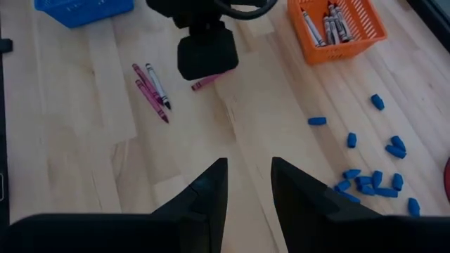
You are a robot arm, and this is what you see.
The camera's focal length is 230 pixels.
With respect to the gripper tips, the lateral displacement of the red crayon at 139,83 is 152 mm left.
